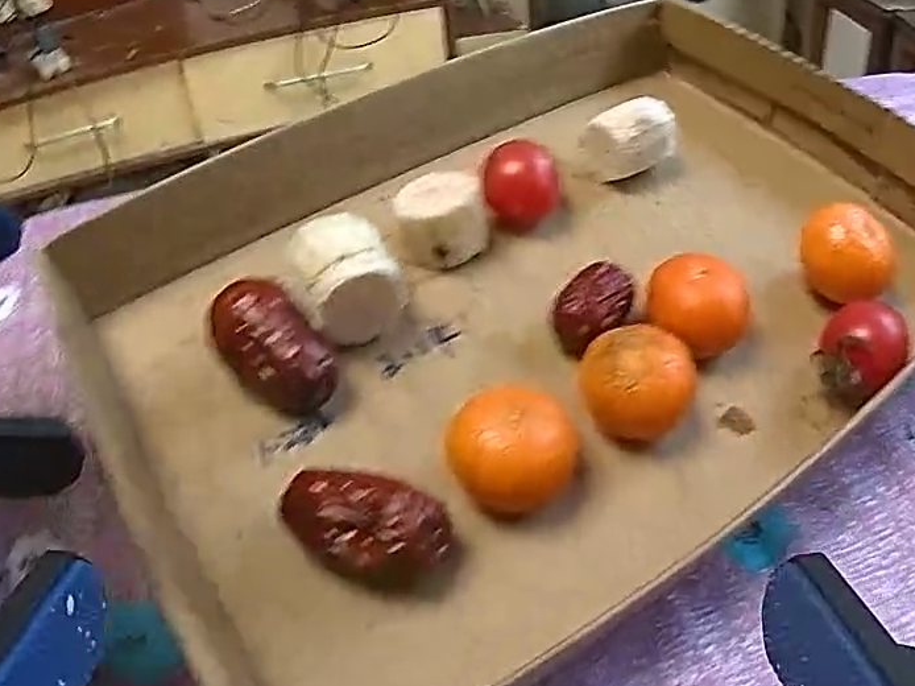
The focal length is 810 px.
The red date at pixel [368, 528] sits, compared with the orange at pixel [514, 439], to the left in the photo.
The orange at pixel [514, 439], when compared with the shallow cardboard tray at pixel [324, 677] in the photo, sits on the right.
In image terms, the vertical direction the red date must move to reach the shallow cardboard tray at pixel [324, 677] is down.
